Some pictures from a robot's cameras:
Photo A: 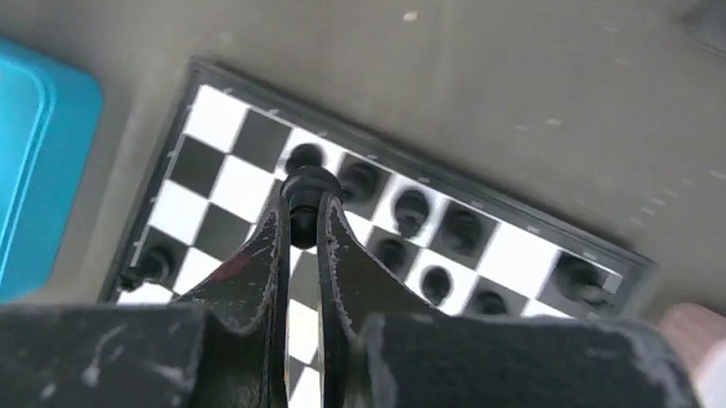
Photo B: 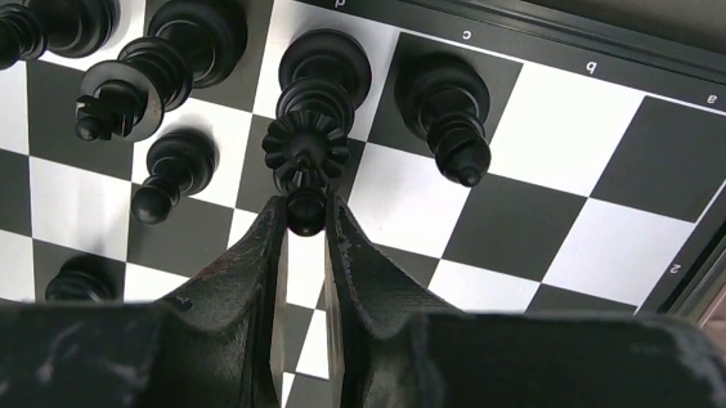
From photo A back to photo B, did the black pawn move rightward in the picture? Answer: no
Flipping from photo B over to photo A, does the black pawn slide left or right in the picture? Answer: right
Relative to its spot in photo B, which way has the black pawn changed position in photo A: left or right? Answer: right
